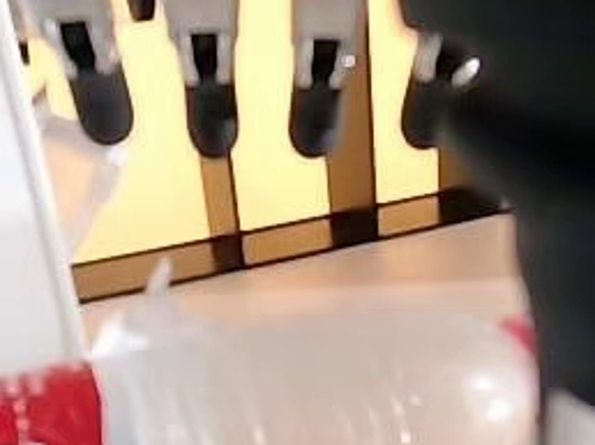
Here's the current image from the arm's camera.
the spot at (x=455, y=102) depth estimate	7.2 centimeters
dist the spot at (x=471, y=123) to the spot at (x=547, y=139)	0.8 centimeters
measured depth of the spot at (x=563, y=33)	5.9 centimeters
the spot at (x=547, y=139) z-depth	6.3 centimeters
